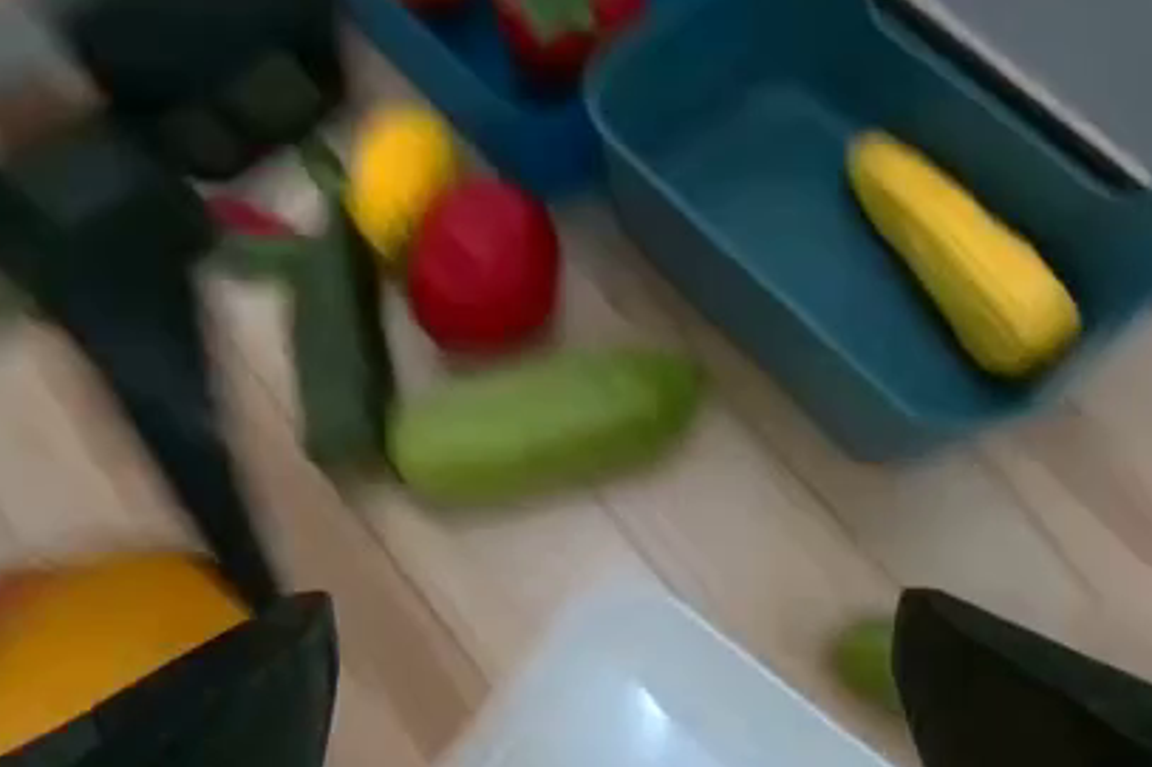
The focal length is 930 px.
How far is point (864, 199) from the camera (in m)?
0.40
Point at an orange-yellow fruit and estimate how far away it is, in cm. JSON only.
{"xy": [72, 629], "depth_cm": 15.5}
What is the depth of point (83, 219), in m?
0.14
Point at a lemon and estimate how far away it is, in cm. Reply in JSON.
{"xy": [403, 159], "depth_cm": 38.5}
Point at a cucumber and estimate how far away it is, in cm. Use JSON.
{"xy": [530, 428], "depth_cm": 34.4}
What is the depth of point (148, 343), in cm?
15.0
